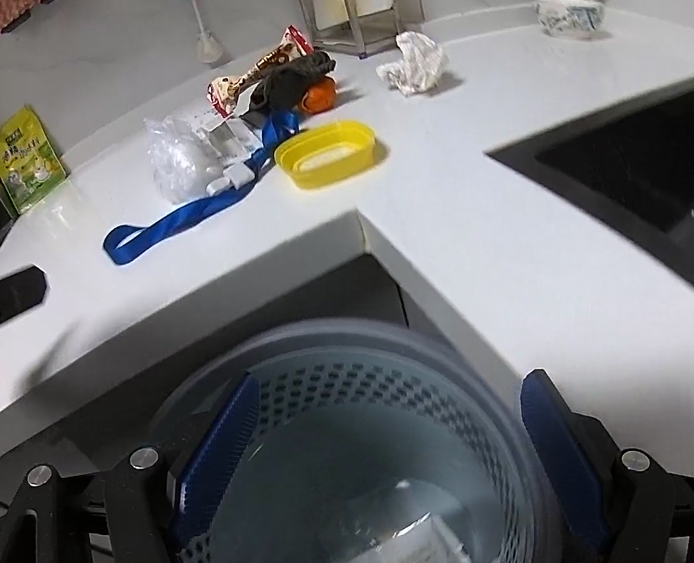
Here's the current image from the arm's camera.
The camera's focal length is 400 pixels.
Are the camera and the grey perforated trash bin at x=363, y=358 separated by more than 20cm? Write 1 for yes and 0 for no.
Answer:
1
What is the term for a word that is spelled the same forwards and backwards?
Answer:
Such a word is called a palindrome.
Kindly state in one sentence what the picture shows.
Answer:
The picture shows a gripper positioned above a grey perforated bin beside a white countertop scattered with small household items.
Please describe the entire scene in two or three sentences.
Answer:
A white countertop with a corner holds a yellow container, a blue strap, a crumpled white tissue, clear plastic and several wrappers, with a patterned bowl near the back and a dark recessed area on the right. Below the counter's edge stands a grey bin with perforated sides, containing some clear and white plastic material. The two dark blue pads of a black gripper are visible over the lower part of the view.
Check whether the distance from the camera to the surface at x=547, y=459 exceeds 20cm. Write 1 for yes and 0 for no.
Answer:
0
